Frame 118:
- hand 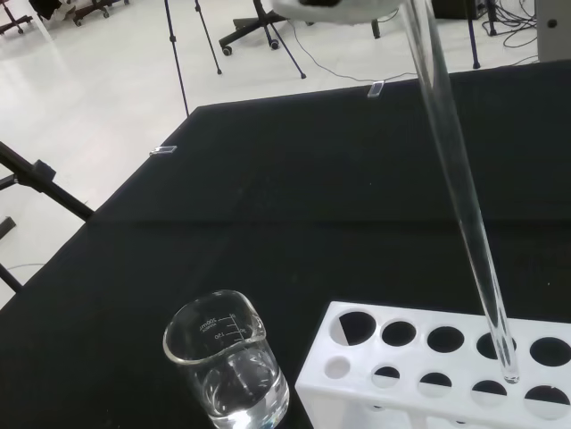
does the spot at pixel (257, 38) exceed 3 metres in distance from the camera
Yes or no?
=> yes
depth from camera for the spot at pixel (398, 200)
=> 0.599 metres
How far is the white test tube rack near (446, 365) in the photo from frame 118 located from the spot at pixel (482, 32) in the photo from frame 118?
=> 2.778 metres
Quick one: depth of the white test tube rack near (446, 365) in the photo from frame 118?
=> 0.314 metres
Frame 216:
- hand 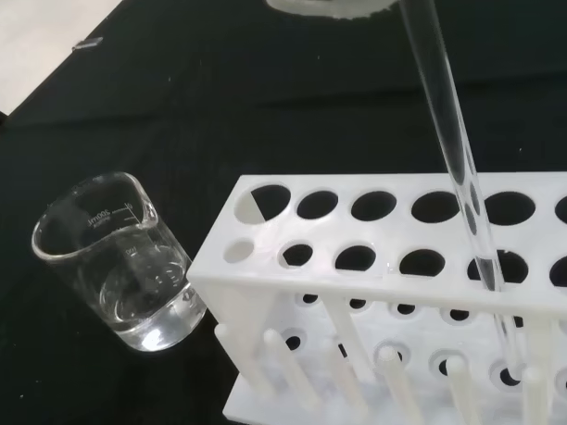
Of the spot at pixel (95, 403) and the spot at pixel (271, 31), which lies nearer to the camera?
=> the spot at pixel (95, 403)
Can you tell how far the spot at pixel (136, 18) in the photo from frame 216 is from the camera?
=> 0.807 metres
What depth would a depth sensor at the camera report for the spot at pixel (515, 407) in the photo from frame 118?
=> 0.284 metres
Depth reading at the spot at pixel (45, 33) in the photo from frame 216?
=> 3.270 metres
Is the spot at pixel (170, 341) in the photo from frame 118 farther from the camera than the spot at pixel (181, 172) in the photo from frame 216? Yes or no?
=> no
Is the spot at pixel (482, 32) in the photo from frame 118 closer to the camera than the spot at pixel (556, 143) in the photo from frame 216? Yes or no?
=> no
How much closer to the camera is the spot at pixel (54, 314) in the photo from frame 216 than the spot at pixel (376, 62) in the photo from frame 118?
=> 2.342 metres
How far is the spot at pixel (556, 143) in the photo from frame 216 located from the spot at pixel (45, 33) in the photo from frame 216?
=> 3.423 metres
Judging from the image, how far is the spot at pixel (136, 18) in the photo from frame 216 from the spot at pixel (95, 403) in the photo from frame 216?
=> 0.610 metres
